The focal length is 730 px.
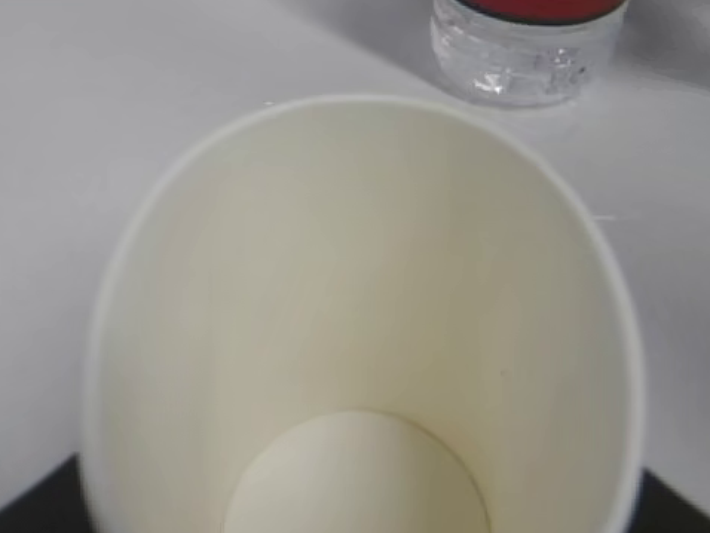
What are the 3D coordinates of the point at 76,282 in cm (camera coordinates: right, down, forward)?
(-7.5, 0.4, 19.7)

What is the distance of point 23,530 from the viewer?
2.93 inches

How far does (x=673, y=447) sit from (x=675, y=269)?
0.054 m

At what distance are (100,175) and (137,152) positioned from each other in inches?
0.56

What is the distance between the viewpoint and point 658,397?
0.177 metres

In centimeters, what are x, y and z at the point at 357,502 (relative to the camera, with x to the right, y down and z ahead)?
(0.0, 4.8, 15.5)

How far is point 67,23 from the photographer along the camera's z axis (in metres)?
0.279

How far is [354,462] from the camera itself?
0.160 meters

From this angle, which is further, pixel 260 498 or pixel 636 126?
pixel 636 126

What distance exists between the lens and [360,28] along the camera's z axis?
277 mm

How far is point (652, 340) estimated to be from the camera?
18.7 cm

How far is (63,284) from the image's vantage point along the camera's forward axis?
19.7 cm

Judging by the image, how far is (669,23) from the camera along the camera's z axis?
28.0 cm

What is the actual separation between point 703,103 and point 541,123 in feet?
0.189

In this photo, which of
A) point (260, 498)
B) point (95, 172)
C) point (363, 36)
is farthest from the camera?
point (363, 36)

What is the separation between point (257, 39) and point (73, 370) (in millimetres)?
147

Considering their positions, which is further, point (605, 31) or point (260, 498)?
point (605, 31)

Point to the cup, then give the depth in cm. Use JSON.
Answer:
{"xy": [361, 373], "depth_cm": 15.4}
